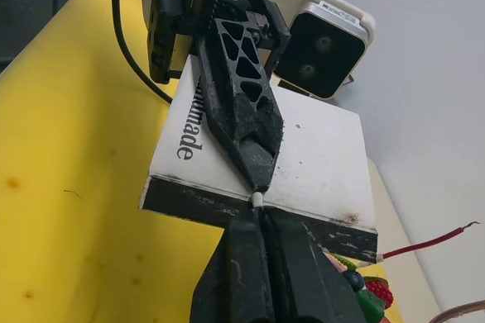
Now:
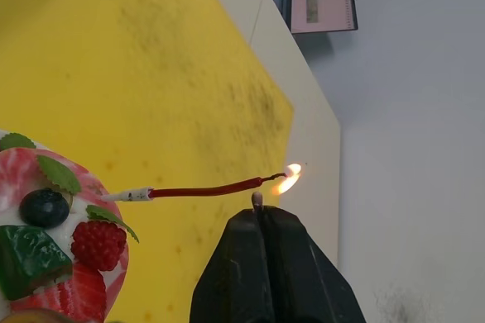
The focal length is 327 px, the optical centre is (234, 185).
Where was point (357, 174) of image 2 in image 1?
[409, 199]
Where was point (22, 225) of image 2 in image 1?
hidden
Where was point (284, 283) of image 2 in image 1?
on the gripper
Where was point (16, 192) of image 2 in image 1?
hidden
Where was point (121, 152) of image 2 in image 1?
hidden
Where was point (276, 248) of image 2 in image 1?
on the gripper
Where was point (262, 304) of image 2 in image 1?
on the gripper
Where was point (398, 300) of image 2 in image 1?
out of view
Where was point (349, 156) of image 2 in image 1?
[394, 185]
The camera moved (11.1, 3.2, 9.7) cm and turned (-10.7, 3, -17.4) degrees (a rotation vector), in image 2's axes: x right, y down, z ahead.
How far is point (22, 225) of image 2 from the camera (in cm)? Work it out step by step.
Match in image 1: hidden, so can't triangulate
Depth by eye ≈ 10.9 cm
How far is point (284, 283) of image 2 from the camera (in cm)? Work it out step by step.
Match in image 1: it moves with the camera, so can't triangulate
Depth by eye ≈ 6.5 cm
